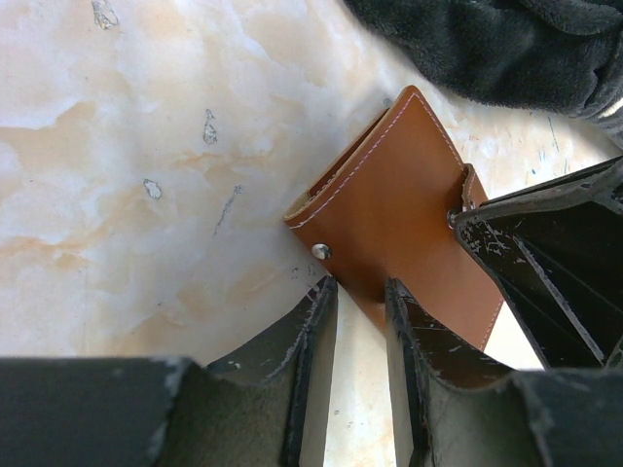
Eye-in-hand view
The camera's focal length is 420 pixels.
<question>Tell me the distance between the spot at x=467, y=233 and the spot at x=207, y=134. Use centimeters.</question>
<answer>9.6 cm</answer>
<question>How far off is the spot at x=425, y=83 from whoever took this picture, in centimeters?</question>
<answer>18.8 cm</answer>
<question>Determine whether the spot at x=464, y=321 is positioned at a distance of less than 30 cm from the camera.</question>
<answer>Yes</answer>
